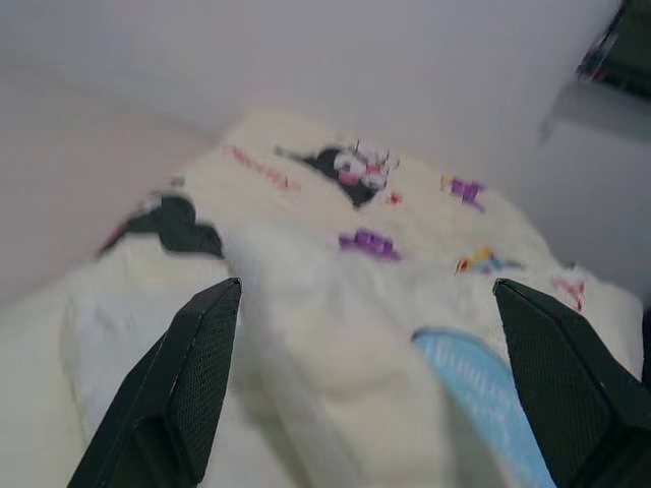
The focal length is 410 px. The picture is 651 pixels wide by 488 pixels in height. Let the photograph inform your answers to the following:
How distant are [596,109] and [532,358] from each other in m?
0.936

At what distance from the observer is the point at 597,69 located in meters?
0.810

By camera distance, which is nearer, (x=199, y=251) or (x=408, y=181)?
(x=199, y=251)

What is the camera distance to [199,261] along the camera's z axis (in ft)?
1.186

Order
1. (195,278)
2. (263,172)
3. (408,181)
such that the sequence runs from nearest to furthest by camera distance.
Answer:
1. (195,278)
2. (263,172)
3. (408,181)

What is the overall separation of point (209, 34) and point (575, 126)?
0.759 metres

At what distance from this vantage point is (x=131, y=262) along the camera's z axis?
1.087 ft

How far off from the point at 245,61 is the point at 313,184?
1.132 ft

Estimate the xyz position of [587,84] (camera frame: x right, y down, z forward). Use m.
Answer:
(0.523, -0.301, 0.820)

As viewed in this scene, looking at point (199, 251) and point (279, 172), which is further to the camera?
point (279, 172)

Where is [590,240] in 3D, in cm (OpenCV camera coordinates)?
(59.4, 1.0, 91.9)

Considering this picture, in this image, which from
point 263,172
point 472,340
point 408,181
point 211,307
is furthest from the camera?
point 408,181

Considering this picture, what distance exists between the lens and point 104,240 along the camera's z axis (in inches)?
16.37

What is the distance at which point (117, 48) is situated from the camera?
81.9cm

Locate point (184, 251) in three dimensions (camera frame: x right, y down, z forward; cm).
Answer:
(-12.6, 1.4, 36.9)

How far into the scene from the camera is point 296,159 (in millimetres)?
739

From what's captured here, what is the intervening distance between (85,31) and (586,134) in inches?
40.38

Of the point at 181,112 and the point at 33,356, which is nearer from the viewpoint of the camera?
the point at 33,356

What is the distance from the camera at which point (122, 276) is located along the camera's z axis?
0.313m

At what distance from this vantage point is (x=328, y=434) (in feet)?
0.409

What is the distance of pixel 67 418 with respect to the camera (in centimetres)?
19.8

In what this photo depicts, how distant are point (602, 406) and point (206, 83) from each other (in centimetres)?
88.3

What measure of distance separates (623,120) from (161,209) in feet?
2.939
